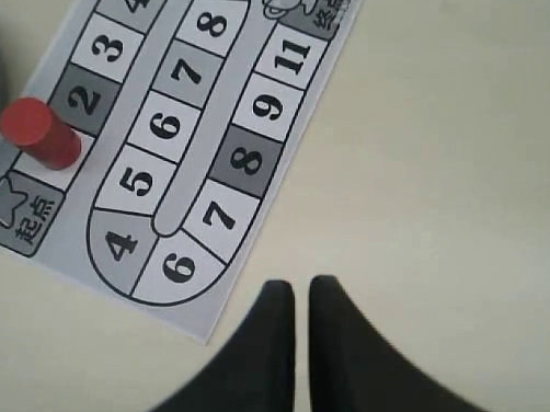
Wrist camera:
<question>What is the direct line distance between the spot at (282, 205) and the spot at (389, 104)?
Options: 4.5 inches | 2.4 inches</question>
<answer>4.5 inches</answer>
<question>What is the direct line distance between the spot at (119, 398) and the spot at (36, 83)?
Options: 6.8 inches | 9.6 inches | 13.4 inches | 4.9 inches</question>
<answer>9.6 inches</answer>
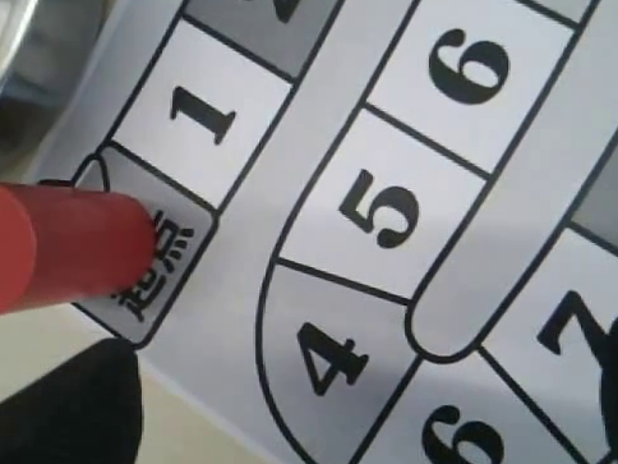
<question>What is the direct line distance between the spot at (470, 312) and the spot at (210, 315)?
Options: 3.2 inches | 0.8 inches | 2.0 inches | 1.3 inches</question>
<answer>3.2 inches</answer>
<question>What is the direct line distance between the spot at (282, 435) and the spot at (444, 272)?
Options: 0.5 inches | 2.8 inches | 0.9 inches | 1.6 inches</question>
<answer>2.8 inches</answer>
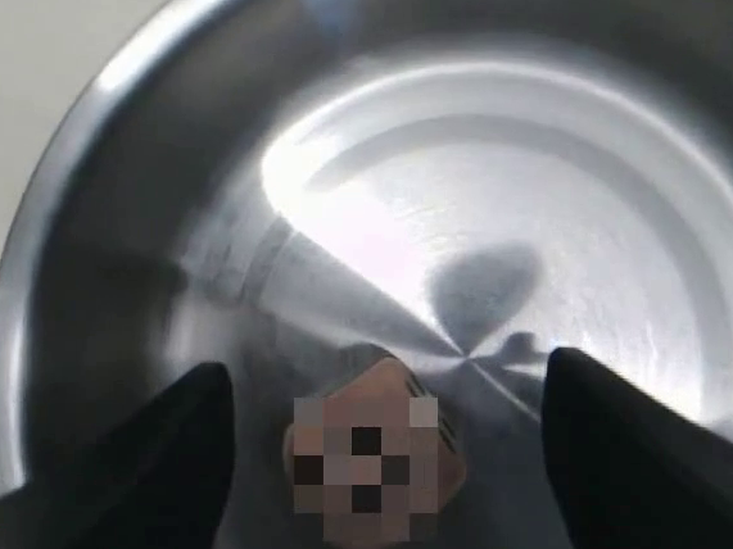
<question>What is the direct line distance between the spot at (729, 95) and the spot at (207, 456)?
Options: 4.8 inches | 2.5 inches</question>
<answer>4.8 inches</answer>
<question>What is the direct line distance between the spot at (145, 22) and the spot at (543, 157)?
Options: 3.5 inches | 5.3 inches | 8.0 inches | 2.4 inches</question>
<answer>3.5 inches</answer>
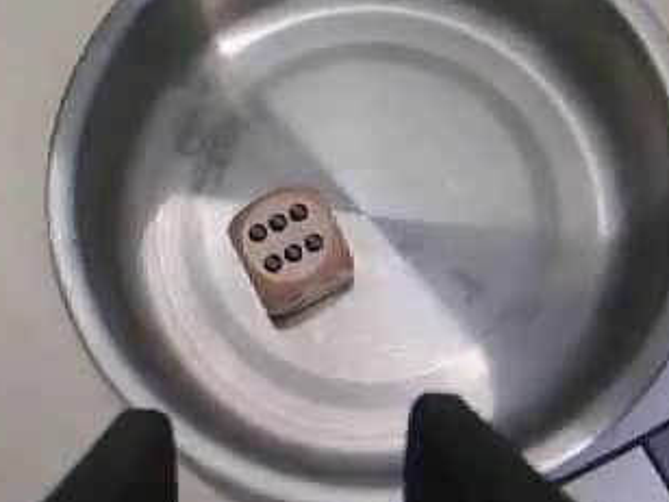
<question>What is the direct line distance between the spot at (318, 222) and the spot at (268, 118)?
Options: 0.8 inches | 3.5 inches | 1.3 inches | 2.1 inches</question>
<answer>2.1 inches</answer>
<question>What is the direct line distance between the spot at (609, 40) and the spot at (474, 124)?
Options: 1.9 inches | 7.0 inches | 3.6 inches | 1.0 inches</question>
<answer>1.9 inches</answer>
